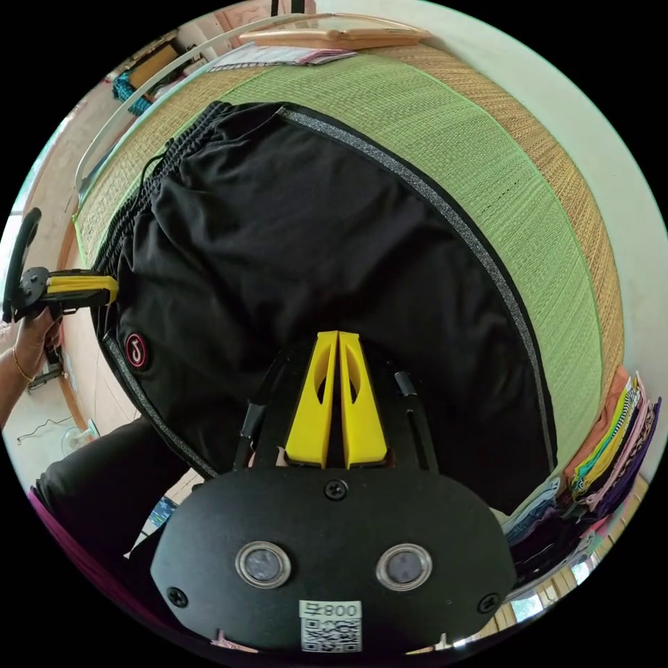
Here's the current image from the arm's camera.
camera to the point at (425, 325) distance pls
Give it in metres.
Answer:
0.177 m
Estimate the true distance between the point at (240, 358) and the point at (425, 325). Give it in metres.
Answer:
0.181 m
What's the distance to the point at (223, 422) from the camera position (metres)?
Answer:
0.186 m
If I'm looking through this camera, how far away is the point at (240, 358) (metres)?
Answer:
0.173 m
